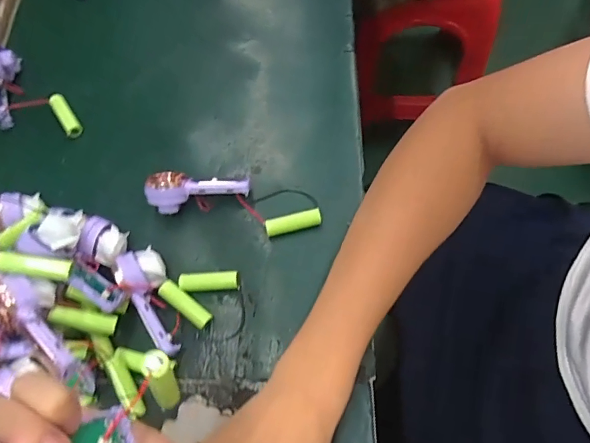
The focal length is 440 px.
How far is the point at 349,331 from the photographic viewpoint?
32.3 cm

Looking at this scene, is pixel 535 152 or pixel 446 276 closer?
pixel 535 152

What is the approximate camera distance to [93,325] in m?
0.34

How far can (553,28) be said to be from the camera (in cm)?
157.2

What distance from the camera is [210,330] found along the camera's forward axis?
369 millimetres

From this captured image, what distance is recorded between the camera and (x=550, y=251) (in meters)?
0.49

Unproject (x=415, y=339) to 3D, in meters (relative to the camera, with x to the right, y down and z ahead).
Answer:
(0.152, 0.148, 0.555)

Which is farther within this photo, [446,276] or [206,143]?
[446,276]

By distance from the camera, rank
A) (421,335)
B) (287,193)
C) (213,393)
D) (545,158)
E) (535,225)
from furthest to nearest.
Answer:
(421,335)
(535,225)
(287,193)
(213,393)
(545,158)

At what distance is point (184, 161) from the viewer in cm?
43.8

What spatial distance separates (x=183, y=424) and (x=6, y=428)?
18.9 centimetres

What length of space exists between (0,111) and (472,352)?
58.5 centimetres

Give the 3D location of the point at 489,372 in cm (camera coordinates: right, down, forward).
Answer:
(23.1, 18.0, 52.5)

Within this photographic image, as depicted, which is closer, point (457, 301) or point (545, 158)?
point (545, 158)

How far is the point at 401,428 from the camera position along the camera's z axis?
0.53m

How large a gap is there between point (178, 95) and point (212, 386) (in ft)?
0.97

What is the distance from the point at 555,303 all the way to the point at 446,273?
120 mm

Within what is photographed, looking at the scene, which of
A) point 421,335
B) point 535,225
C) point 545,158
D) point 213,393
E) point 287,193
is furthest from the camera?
point 421,335

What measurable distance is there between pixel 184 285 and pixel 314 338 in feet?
0.40

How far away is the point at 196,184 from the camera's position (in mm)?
387

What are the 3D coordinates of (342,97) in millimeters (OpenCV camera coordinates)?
(48, -128, 454)

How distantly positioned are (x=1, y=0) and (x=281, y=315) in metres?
0.52

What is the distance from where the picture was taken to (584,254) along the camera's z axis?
46.8cm
